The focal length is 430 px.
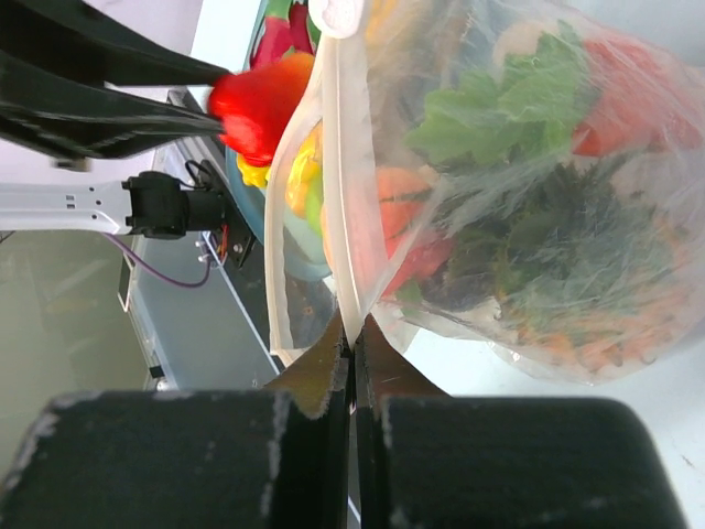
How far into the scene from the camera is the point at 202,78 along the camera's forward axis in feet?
0.83

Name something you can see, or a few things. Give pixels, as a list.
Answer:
- zipper (344,220)

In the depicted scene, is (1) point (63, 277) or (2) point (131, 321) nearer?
(2) point (131, 321)

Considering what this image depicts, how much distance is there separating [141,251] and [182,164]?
0.32 m

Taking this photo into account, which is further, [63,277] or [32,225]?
[63,277]

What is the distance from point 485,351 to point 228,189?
18.61 inches

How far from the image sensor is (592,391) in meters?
0.31

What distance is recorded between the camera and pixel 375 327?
12.5cm

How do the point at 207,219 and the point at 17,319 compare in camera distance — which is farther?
the point at 17,319

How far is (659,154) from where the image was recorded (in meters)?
0.25

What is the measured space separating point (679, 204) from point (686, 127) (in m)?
0.04

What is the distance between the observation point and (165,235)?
0.59 m

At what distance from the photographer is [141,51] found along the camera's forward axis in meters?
0.23

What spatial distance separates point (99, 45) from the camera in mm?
220

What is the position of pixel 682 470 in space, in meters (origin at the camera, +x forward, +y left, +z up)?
(0.268, -0.206, -0.130)

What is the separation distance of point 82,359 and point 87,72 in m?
2.40

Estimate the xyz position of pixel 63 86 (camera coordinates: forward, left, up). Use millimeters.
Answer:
(201, 138, 83)

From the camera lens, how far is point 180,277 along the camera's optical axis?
837mm
